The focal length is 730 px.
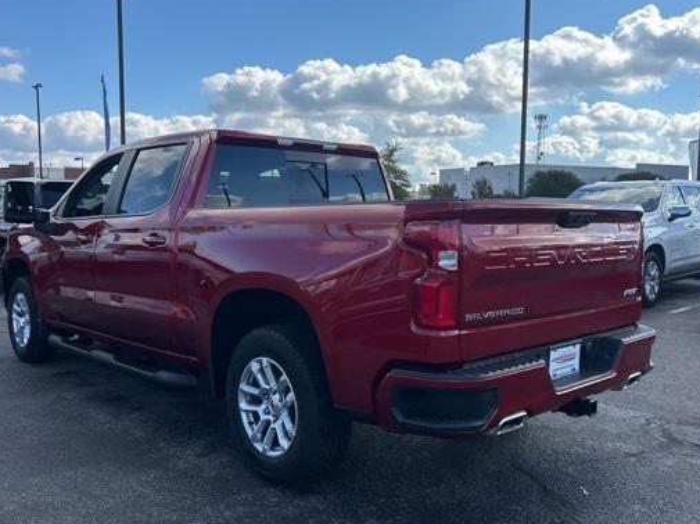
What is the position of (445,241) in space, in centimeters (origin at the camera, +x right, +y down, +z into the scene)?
(40, -8, 305)

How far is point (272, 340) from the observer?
3.70m

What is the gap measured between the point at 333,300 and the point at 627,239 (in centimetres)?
181

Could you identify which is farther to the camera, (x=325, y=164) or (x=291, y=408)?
(x=325, y=164)

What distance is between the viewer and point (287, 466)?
367 centimetres

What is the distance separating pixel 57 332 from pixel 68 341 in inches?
21.1

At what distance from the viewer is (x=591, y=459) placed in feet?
14.0

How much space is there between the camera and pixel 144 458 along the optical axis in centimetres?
426

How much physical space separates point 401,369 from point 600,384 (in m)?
1.24

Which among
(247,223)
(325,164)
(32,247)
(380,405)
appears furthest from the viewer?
(32,247)

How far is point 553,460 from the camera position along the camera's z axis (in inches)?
167

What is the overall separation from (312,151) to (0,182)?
27.4ft

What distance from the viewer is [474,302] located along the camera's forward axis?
10.3 ft

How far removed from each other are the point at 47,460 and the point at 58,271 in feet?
6.64

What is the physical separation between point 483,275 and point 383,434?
185 centimetres

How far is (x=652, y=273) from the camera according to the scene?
10.3 metres

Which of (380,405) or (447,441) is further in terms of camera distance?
(447,441)

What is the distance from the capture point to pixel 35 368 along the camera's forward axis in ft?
21.5

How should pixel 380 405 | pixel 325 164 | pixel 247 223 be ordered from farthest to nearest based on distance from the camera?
1. pixel 325 164
2. pixel 247 223
3. pixel 380 405

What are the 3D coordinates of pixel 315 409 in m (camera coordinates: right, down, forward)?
(-0.17, 0.71, 3.50)

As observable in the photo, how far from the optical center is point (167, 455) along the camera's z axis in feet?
14.2

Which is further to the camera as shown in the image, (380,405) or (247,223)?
(247,223)

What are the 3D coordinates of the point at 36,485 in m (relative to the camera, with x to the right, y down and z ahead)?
(-1.66, 1.19, 3.83)
